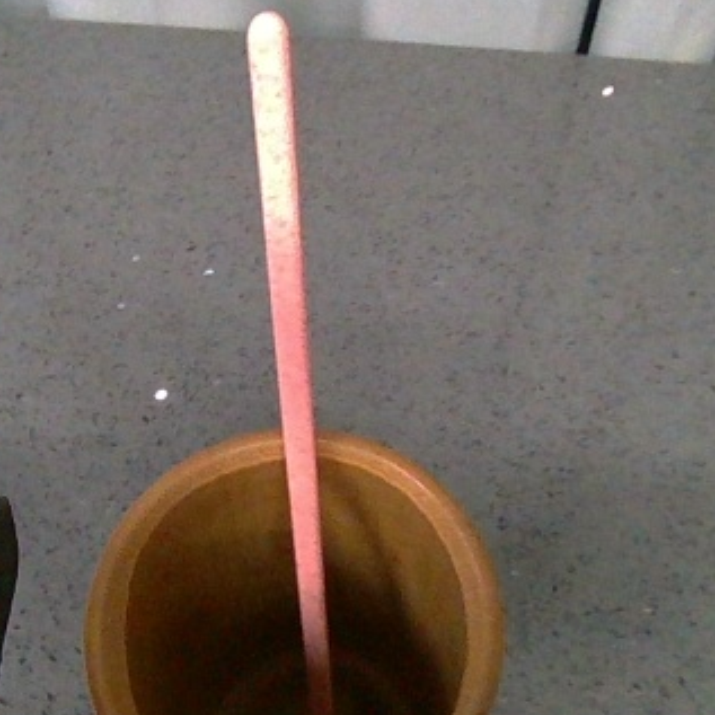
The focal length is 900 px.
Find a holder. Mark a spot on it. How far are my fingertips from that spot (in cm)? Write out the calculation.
Where the fingertips would meet: pixel (362, 524), depth ~ 10.0 cm
Holder: pixel (116, 661), depth ~ 17.1 cm
Forward = object depth - fingertip depth = 17.1 - 10.0 = 7.1 cm
Right of the fingertips ~ -4.1 cm
Down from the fingertips ~ 4.2 cm
Distance = sqrt(forward**2 + right**2 + down**2) = sqrt(7.1**2 + (-4.1)**2 + 4.2**2) = 9.2 cm
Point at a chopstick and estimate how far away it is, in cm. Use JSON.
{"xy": [287, 337], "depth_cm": 17.3}
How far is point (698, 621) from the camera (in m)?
0.295
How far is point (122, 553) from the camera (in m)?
0.180
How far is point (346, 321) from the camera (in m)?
0.380
